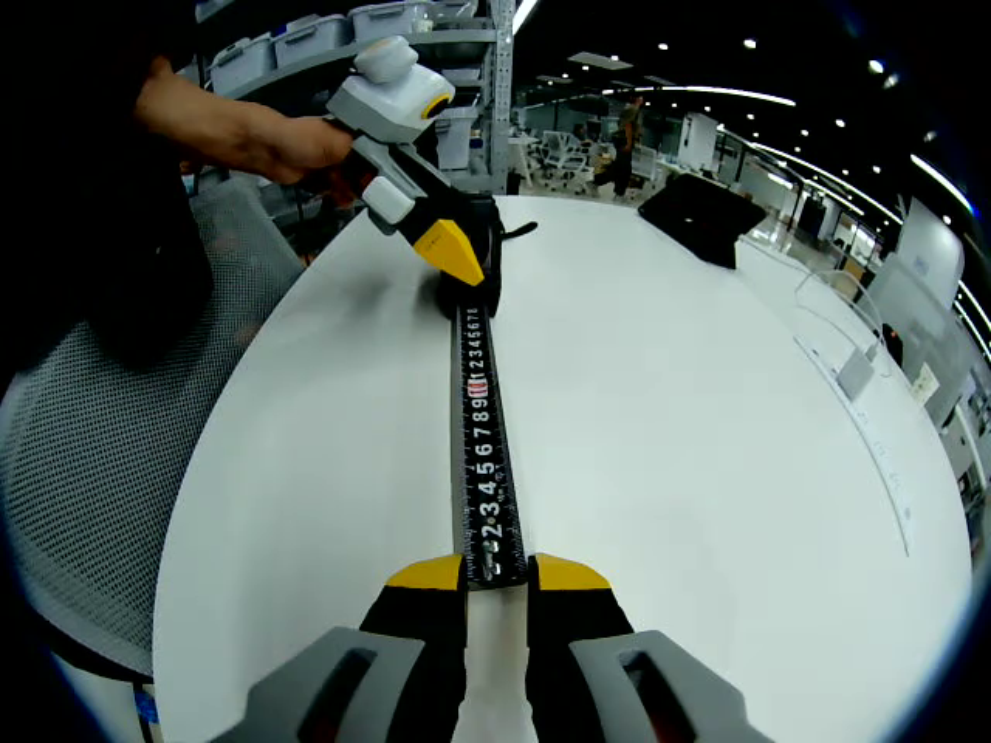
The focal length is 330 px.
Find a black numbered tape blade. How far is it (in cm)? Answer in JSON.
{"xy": [490, 534], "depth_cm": 11.8}
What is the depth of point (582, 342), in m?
0.232
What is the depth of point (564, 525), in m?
0.141
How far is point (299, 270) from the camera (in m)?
0.326
